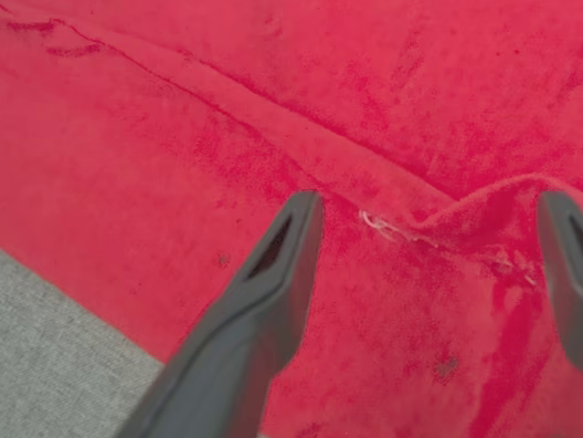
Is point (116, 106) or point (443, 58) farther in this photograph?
point (116, 106)

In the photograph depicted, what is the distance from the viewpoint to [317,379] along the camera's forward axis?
15.8 centimetres

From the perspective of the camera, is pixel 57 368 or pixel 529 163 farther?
pixel 57 368

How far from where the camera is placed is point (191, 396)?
0.238 ft

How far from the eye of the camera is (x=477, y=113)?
166 millimetres

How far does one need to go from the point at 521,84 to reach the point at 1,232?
0.600 ft

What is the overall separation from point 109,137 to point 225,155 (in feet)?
0.148

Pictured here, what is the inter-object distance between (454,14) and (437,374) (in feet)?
0.400

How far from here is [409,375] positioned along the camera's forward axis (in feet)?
0.493

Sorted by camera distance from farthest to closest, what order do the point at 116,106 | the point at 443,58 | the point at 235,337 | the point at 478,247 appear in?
the point at 116,106, the point at 443,58, the point at 478,247, the point at 235,337

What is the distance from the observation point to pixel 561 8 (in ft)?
0.557

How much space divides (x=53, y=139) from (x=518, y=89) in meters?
0.164

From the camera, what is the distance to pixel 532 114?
6.32 inches

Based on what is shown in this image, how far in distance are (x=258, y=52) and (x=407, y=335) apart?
113mm

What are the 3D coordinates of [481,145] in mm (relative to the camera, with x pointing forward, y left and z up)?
(162, -60, 23)

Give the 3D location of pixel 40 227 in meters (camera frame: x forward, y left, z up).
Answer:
(0.203, 0.082, -0.002)

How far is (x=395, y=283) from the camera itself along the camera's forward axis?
0.158 metres

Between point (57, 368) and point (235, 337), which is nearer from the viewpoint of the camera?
point (235, 337)

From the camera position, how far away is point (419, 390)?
14.8 centimetres

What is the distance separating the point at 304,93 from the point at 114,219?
7.5 cm

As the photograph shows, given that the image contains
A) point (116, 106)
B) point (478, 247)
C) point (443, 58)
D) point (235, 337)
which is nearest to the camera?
point (235, 337)

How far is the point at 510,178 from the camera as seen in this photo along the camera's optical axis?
147 mm

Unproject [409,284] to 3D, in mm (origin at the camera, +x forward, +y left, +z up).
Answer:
(157, -34, -19)
